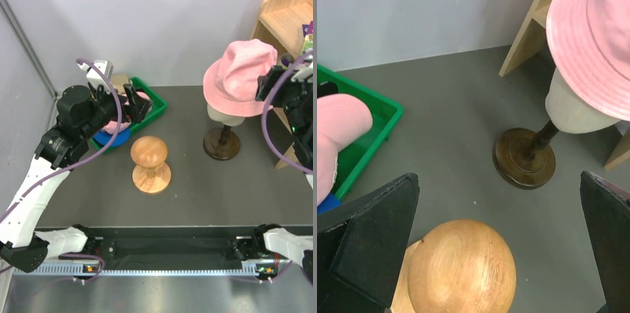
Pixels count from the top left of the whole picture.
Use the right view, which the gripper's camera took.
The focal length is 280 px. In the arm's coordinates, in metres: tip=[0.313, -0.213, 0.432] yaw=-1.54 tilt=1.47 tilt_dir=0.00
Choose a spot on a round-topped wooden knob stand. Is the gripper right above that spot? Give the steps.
Round-topped wooden knob stand: at (460, 266)
Where the gripper would land: (444, 252)
Gap right in the image ≈ 0.019 m
Gap up in the image ≈ -0.015 m
Image right, in the arm's axes = (cos(yaw), sin(yaw)) = (cos(-1.54), sin(-1.54)) = (0.031, -1.000)
Image up, in the arm's axes = (-sin(yaw), cos(yaw)) = (1.000, 0.031)
Move = gap right × image right + gap up × image up = 0.019 × (0.031, -1.000) + (-0.015) × (1.000, 0.031) = (-0.014, -0.019) m
Goal = tip + move = (0.313, -0.213) + (-0.014, -0.019) = (0.299, -0.232) m
Length of the move = √((-0.014)² + (-0.019)²) = 0.024 m
Lined up (within 0.02 m)? 0.024 ≥ 0.02, so no
